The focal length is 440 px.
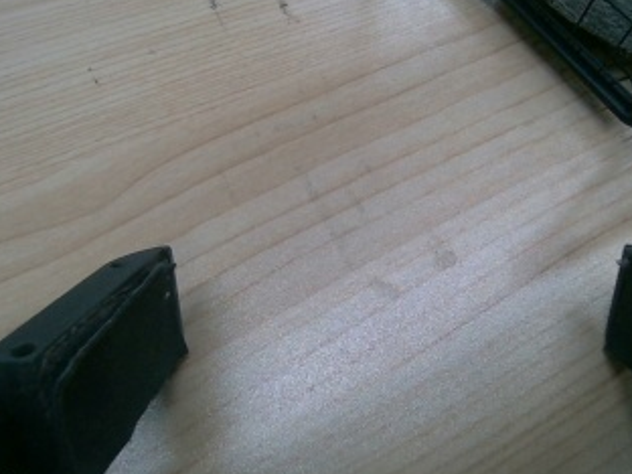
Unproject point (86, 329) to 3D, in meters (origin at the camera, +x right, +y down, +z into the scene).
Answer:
(-0.031, 0.012, 0.061)

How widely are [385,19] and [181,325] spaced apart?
0.374 feet

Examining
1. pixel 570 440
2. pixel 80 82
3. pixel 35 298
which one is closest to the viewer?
pixel 570 440

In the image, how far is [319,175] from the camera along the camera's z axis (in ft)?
0.382

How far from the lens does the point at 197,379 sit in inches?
3.76

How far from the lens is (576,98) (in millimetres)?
123

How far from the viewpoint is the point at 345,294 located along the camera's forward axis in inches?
3.99

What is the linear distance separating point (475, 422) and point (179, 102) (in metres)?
0.114

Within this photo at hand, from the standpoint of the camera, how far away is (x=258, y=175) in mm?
118

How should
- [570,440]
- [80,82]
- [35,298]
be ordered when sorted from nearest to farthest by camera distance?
1. [570,440]
2. [35,298]
3. [80,82]

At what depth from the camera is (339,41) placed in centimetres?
13.8

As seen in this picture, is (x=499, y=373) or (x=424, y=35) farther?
(x=424, y=35)

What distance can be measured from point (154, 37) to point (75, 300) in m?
0.107

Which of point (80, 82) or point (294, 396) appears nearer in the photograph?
point (294, 396)

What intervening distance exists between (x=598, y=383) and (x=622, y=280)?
2.6 centimetres

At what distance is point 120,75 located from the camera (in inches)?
5.35

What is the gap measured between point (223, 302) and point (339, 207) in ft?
0.119

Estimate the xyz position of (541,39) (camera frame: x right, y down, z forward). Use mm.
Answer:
(72, -63, 134)

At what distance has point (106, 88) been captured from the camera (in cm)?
13.4

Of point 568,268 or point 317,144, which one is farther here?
point 317,144

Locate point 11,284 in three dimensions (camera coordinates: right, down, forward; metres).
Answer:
(-0.071, 0.011, 0.108)

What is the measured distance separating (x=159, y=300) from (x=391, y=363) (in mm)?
49

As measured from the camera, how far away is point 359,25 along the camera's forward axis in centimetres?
14.1
